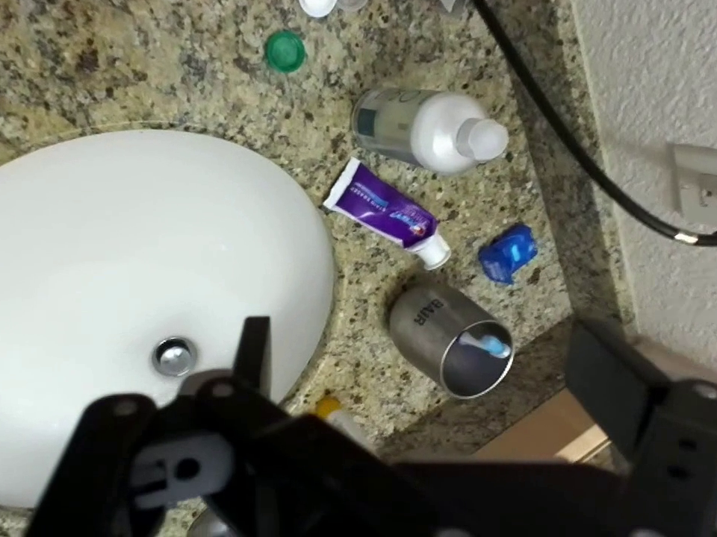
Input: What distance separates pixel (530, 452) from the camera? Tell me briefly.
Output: Around 54.4 cm.
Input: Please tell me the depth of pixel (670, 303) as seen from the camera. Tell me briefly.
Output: Maybe 56.6 cm.
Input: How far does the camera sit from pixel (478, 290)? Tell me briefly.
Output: 60.7 cm or so.
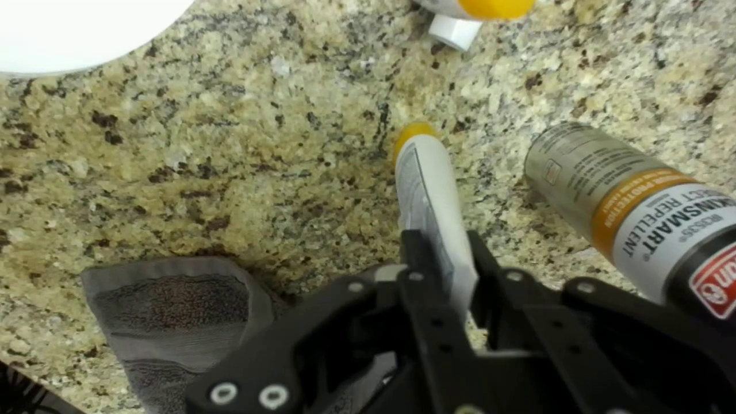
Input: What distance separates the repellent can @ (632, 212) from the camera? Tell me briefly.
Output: Around 18.3 cm.
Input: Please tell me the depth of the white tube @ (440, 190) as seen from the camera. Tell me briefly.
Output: Maybe 16.4 cm.
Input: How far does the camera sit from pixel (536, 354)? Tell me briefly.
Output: 9.5 cm or so.
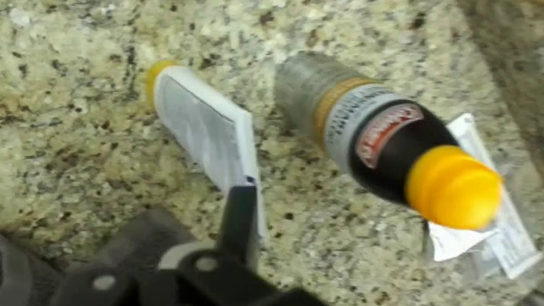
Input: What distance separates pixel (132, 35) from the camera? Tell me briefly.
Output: Around 35.1 cm.
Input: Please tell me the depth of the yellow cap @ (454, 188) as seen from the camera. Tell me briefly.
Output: Maybe 23.3 cm.
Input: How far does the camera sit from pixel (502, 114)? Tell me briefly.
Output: 45.8 cm or so.
